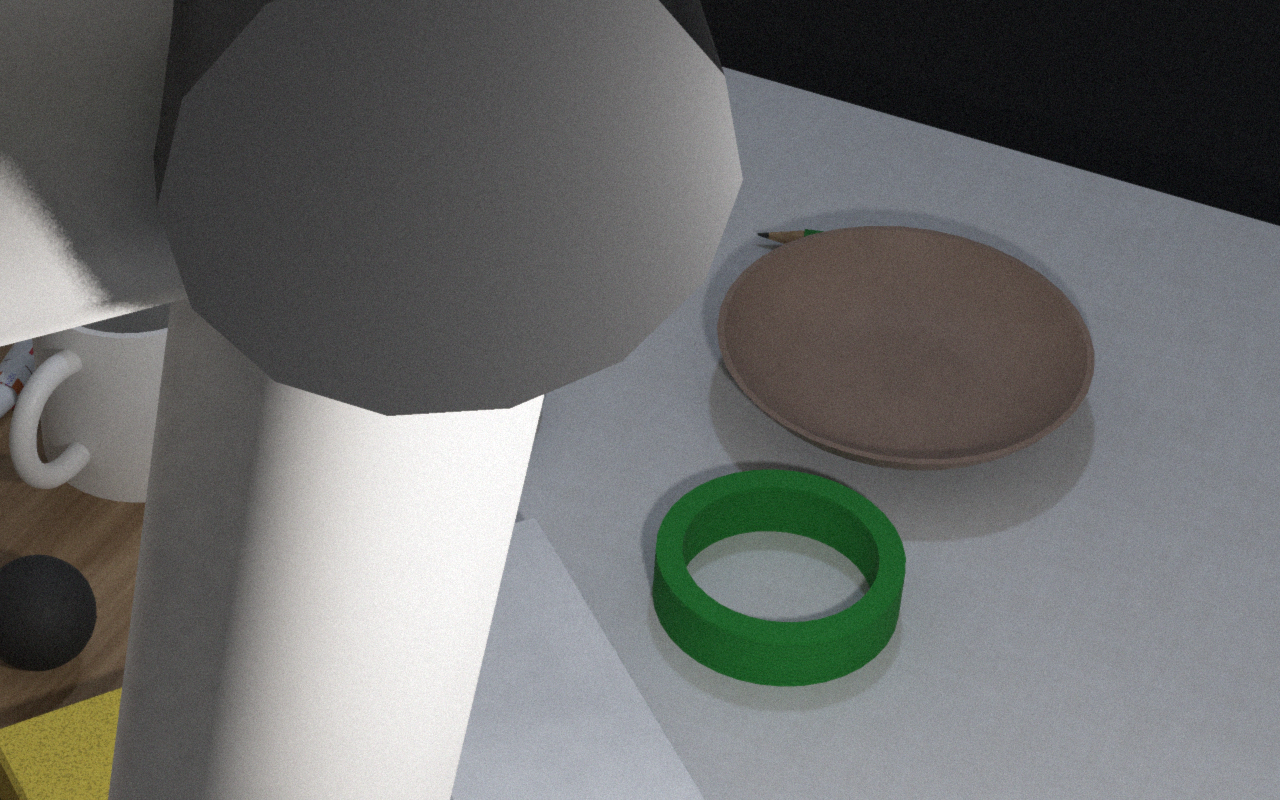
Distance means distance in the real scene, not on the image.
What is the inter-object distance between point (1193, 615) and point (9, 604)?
0.453m

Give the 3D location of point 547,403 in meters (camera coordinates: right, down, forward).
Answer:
(-0.039, 0.001, 1.217)

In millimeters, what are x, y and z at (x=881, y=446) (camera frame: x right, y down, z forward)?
(100, 19, 1201)

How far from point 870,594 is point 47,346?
0.329 meters

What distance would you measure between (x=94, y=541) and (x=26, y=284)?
23.19 inches

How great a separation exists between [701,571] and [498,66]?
63.2cm

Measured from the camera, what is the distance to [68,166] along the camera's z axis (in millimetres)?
544

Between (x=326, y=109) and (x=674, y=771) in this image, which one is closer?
(x=326, y=109)

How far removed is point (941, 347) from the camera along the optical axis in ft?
4.109

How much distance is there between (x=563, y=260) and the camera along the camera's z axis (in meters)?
0.558

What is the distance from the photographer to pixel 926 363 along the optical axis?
1.244 m

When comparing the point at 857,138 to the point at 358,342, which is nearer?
the point at 358,342

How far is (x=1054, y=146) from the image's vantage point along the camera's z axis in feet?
5.112

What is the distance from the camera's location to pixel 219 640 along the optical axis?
25.38 inches

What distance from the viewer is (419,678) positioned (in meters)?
0.656

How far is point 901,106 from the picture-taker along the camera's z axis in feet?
5.195

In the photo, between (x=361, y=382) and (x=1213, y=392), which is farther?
(x=1213, y=392)
